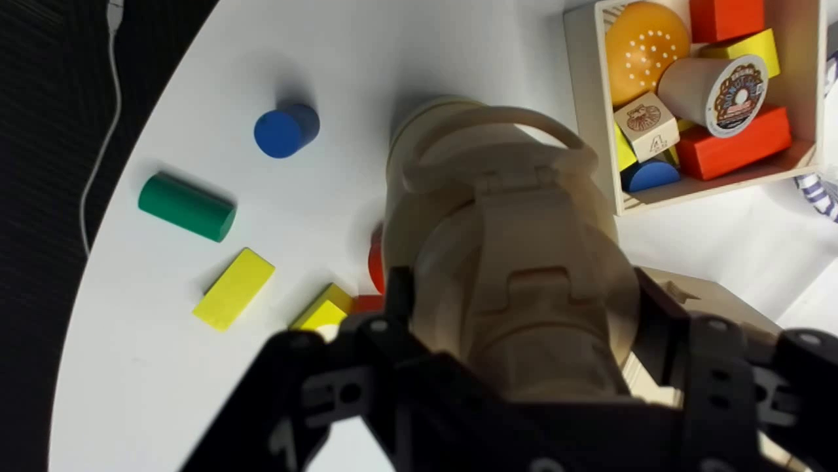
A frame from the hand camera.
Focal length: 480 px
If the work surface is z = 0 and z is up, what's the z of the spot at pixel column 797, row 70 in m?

0.046

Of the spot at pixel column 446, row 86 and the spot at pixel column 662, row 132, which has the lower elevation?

spot at pixel column 446, row 86

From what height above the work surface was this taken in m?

0.368

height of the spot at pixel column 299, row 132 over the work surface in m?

0.056

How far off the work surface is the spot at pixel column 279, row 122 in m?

0.056

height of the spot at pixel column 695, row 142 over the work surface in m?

0.046

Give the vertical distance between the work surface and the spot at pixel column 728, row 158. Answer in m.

0.048

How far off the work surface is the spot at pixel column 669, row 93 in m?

0.035

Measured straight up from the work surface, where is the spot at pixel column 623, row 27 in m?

0.021

